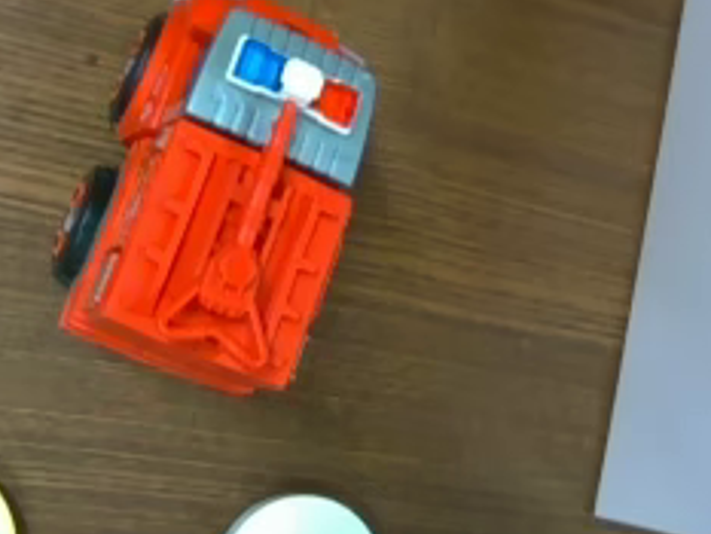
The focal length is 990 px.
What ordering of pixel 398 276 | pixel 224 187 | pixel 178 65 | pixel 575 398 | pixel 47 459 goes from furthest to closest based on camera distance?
pixel 575 398 > pixel 398 276 > pixel 47 459 > pixel 178 65 > pixel 224 187

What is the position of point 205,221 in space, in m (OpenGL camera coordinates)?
(-0.032, 0.010, -0.210)

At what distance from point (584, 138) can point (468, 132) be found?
0.04 m

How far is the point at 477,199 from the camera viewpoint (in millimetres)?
314

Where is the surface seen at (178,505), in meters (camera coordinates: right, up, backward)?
(-0.049, -0.066, -0.269)

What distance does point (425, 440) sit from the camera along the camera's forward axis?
0.985 feet

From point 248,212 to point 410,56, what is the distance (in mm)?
119

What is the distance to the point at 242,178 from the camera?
0.21 m

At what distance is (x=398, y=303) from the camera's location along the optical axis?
300mm

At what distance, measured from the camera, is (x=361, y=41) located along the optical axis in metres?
0.30

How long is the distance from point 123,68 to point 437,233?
0.10m

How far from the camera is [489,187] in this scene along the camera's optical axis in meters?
0.32

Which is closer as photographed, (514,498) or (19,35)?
(19,35)

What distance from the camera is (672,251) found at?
321mm

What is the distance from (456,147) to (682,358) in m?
0.09

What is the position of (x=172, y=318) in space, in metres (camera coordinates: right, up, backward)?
(-0.038, -0.011, -0.204)

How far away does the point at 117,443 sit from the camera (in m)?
0.26

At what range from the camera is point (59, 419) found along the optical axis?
0.849 ft

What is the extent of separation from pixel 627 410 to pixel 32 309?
18.7cm

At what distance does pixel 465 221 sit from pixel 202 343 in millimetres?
128

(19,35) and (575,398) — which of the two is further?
(575,398)

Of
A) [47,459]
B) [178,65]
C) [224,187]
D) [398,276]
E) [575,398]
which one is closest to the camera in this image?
[224,187]

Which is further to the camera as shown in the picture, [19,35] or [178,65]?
[19,35]
